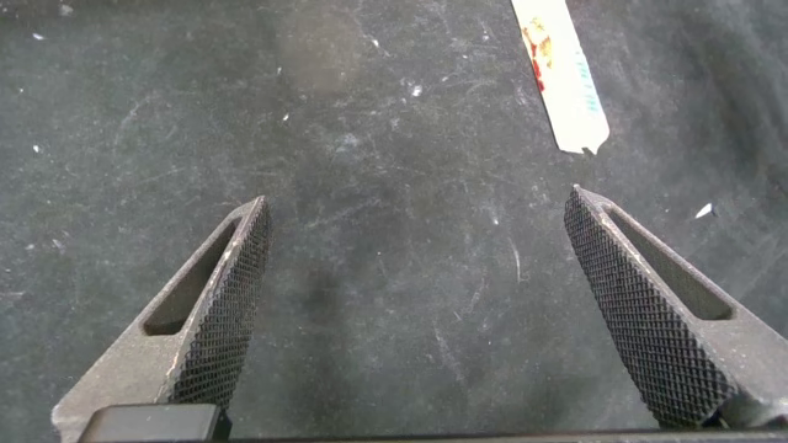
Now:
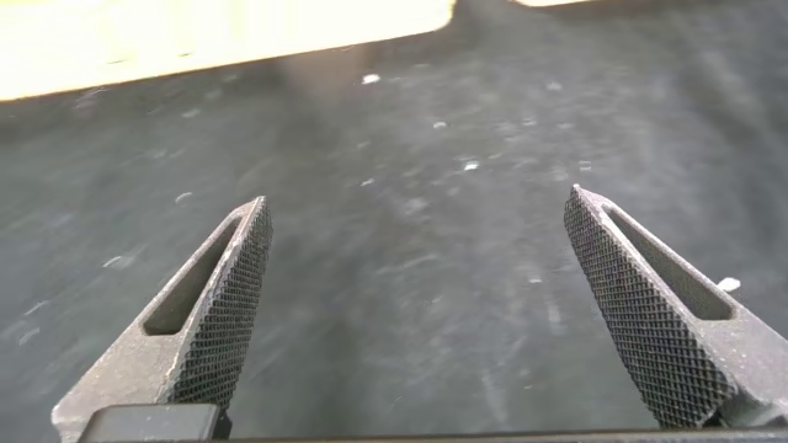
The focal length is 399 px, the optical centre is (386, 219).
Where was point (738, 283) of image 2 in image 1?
[713, 209]
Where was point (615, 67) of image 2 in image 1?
out of view
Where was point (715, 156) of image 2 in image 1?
[695, 70]
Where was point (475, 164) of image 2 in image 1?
[423, 89]
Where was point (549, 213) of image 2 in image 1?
[511, 143]
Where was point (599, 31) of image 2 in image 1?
out of view
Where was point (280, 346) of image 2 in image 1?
hidden
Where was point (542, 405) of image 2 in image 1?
[504, 360]
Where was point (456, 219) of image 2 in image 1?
[400, 157]
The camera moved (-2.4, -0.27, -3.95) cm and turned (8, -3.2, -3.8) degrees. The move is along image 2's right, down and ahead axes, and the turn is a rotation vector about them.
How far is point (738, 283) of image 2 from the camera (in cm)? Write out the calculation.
In image 1: (713, 209)
Lens distortion: small
Corrected for the turn = (713, 209) rotated by (-8, 3.2, 3.8) degrees = (754, 290)
Shift in x = 754 - 738 = 16 px
Pixels from centre = 754 - 386 = 368 px
Depth = (focal length * move right - pixels from centre * move ahead) / shift = (399 * (-2.4) - 368 * (-3.95)) / 16 = (-957.6 - (-1453.6)) / 16 = 496 / 16 = 31.0 cm
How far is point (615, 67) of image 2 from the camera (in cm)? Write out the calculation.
In image 1: out of view, so can't triangulate
Depth by eye ~ 36.1 cm
